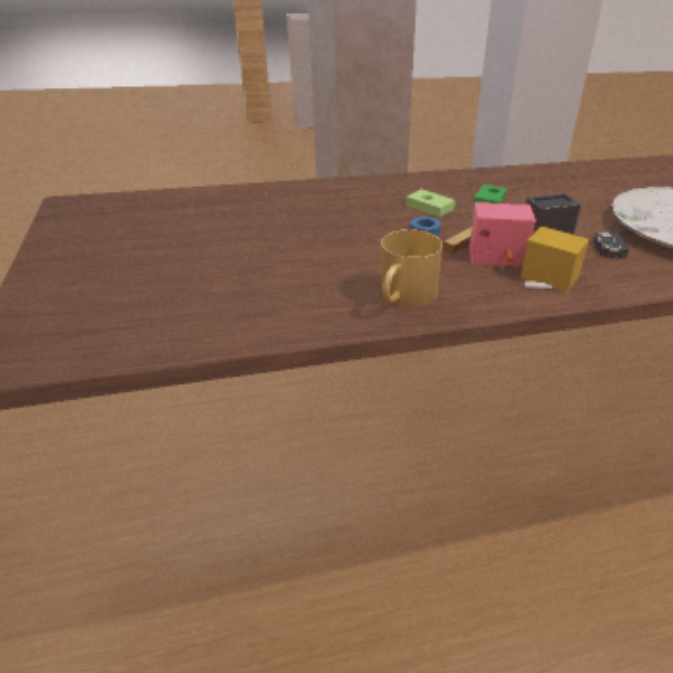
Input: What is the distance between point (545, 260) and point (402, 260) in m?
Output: 0.228
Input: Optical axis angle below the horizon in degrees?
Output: 36
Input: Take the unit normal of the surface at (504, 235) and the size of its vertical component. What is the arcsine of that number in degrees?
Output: 0
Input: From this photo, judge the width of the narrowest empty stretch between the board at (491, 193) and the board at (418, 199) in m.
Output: 0.054
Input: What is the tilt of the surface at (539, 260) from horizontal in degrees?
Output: 90
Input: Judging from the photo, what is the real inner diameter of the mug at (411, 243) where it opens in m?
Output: 0.082
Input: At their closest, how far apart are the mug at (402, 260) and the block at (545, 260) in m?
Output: 0.139
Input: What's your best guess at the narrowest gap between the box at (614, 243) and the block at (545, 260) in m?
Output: 0.085
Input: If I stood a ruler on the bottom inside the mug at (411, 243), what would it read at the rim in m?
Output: 0.074
